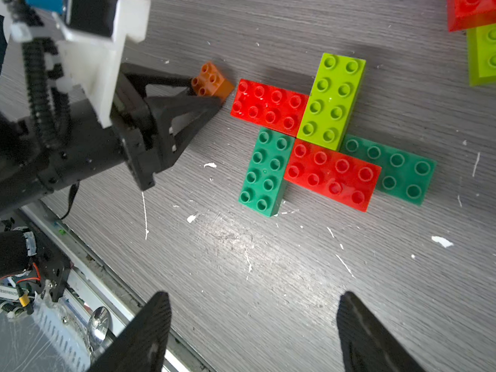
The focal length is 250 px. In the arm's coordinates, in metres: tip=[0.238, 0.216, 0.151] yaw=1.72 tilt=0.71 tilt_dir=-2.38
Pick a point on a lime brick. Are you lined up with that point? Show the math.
Lime brick: at (334, 100)
Going straight down, the gripper lands at: (331, 237)
Gap right in the image ≈ 0.013 m
Gap up in the image ≈ 0.099 m
Image right, in the arm's axes = (cos(yaw), sin(yaw)) = (cos(1.72), sin(1.72)) = (-0.149, 0.989)
Image up, in the arm's axes = (-sin(yaw), cos(yaw)) = (-0.989, -0.149)
Move = gap right × image right + gap up × image up = 0.013 × (-0.149, 0.989) + 0.099 × (-0.989, -0.149) = (-0.100, -0.002) m
Goal = tip + move = (0.238, 0.216) + (-0.100, -0.002) = (0.138, 0.214) m
Length of the move = √((-0.100)² + (-0.002)²) = 0.100 m
Lined up (within 0.02 m)? 0.100 ≥ 0.02, so no
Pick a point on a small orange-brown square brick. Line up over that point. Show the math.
Small orange-brown square brick: at (211, 81)
Going straight down, the gripper lands at: (331, 237)
Gap right in the image ≈ -0.109 m
Gap up in the image ≈ 0.138 m
Image right, in the arm's axes = (cos(yaw), sin(yaw)) = (cos(1.72), sin(1.72)) = (-0.149, 0.989)
Image up, in the arm's axes = (-sin(yaw), cos(yaw)) = (-0.989, -0.149)
Move = gap right × image right + gap up × image up = -0.109 × (-0.149, 0.989) + 0.138 × (-0.989, -0.149) = (-0.120, -0.128) m
Goal = tip + move = (0.238, 0.216) + (-0.120, -0.128) = (0.118, 0.088) m
Length of the move = √((-0.120)² + (-0.128)²) = 0.175 m
Already lined up (within 0.02 m)? 0.175 ≥ 0.02, so no
